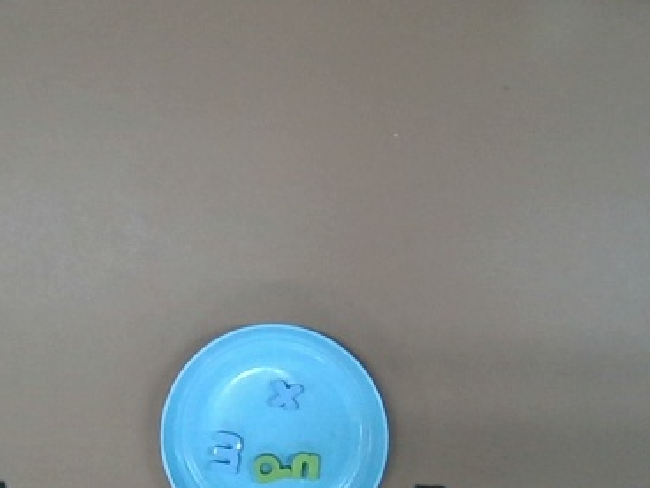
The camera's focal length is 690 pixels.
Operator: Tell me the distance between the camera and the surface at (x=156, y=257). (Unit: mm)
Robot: 626 mm
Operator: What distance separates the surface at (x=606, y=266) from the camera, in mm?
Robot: 653 mm
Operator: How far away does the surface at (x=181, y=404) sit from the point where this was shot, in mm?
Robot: 603 mm
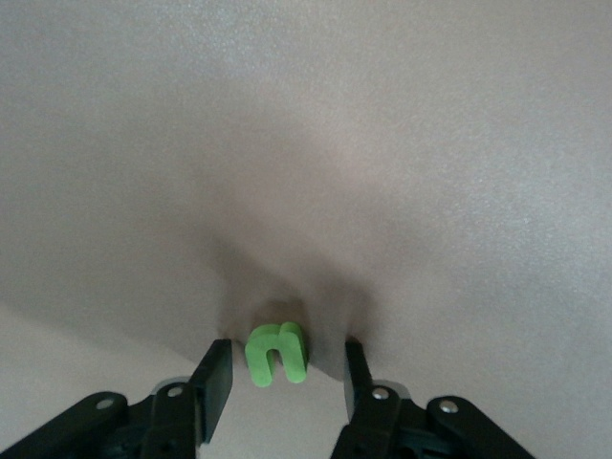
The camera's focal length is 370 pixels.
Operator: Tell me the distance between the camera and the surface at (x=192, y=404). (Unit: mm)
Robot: 109 mm
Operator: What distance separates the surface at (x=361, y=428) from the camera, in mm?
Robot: 92 mm
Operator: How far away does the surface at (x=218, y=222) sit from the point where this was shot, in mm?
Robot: 141 mm
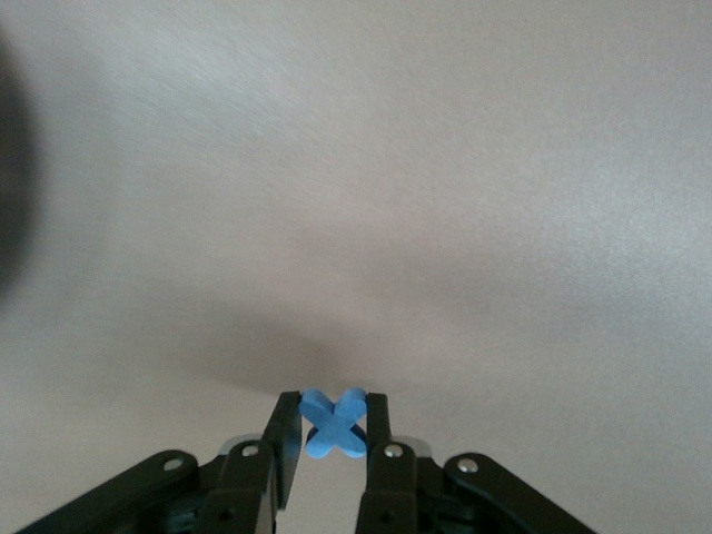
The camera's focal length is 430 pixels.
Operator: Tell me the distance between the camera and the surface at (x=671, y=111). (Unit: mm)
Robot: 156 mm
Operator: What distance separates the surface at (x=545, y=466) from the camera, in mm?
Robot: 189 mm
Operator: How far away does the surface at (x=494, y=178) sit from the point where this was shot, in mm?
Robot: 165 mm
